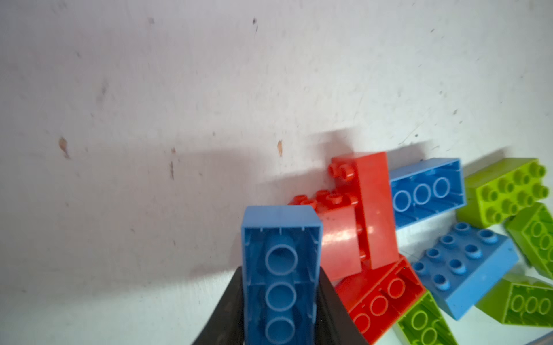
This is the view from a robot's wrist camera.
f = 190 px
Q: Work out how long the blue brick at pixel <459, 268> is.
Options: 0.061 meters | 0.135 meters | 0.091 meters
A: 0.061 meters
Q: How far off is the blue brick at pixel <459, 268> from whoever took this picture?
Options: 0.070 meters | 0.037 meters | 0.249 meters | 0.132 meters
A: 0.132 meters
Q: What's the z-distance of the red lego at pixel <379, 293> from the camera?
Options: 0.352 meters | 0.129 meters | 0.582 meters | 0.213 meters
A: 0.129 meters
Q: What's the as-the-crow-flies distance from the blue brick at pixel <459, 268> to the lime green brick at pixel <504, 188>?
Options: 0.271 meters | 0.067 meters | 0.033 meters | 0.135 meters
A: 0.067 meters
